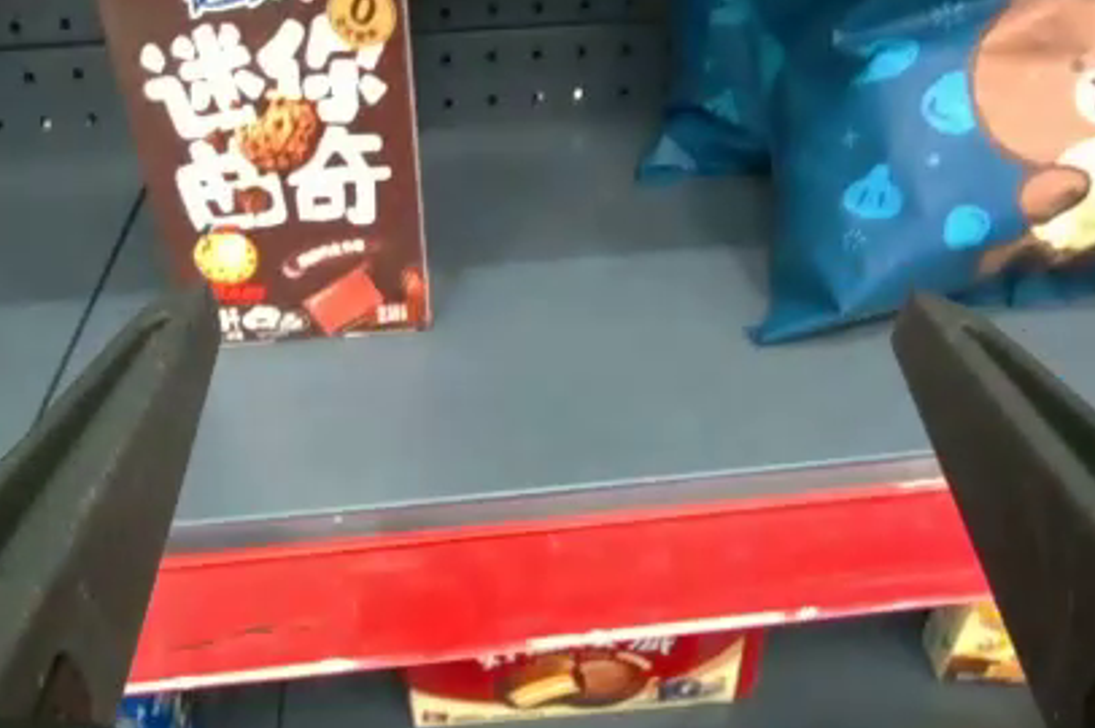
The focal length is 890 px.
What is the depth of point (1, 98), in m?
0.48
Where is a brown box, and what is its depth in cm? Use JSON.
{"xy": [260, 101], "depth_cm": 29.6}
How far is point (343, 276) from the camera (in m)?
0.33
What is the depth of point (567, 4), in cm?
49.9
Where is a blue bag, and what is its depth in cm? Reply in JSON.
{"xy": [991, 76], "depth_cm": 29.7}
